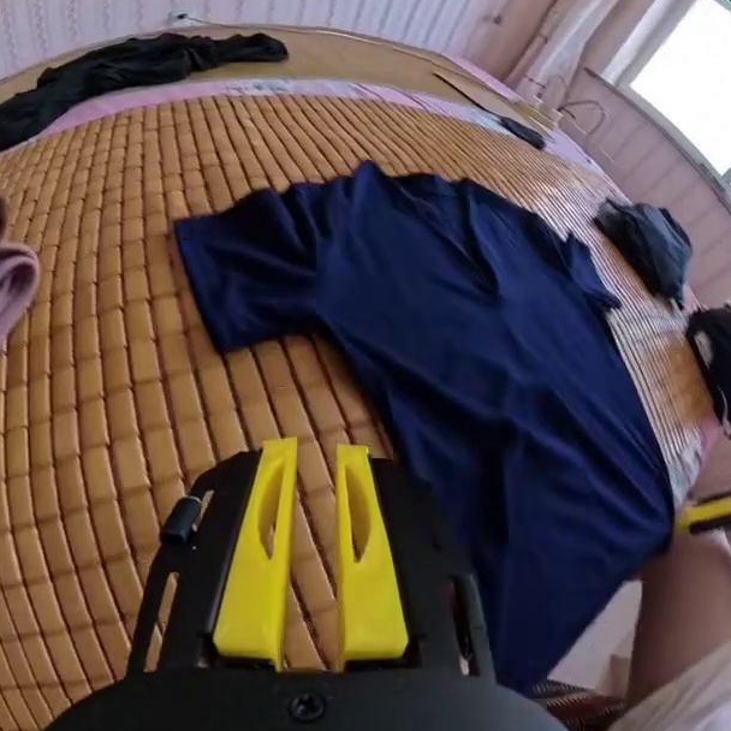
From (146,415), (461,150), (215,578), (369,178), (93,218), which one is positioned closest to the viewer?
(215,578)

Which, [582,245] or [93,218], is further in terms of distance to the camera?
[582,245]

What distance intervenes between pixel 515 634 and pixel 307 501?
240 mm

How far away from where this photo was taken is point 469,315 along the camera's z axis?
15.20 inches

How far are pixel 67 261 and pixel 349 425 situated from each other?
0.35m

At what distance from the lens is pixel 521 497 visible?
294mm

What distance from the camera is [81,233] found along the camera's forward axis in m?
0.29

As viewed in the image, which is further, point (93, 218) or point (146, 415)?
point (93, 218)

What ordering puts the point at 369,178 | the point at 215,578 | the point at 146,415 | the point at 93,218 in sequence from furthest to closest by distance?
the point at 369,178 → the point at 93,218 → the point at 146,415 → the point at 215,578

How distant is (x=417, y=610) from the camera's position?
0.06 meters

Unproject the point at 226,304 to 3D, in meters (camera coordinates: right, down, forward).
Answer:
(-0.124, -0.059, 0.292)

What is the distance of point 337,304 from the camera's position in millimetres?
329

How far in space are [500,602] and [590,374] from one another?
334mm

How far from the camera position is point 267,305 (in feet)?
0.98

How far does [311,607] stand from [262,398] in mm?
169

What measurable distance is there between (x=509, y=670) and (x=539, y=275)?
20.35 inches

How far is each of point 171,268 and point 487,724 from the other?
1.228ft

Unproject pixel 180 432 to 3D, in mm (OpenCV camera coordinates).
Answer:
(-142, 47, 230)

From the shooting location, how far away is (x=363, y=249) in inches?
15.04

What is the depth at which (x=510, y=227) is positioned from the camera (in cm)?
53.9

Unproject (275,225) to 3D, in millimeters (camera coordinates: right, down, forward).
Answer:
(-90, -151, 340)

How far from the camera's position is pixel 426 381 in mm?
310

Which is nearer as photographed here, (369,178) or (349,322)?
(349,322)
